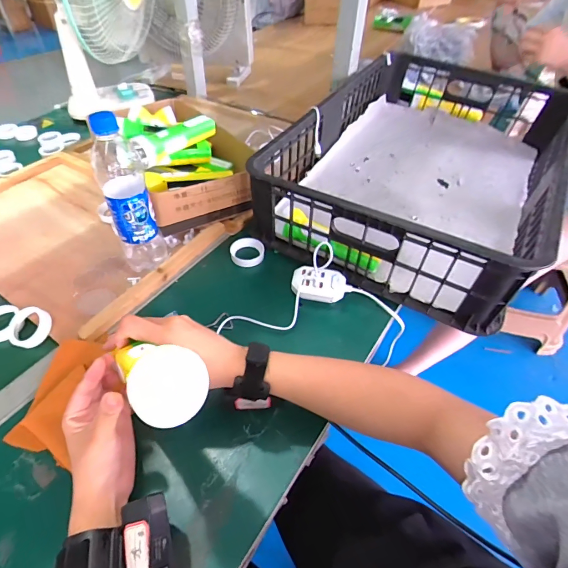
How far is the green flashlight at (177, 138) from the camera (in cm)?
64.9
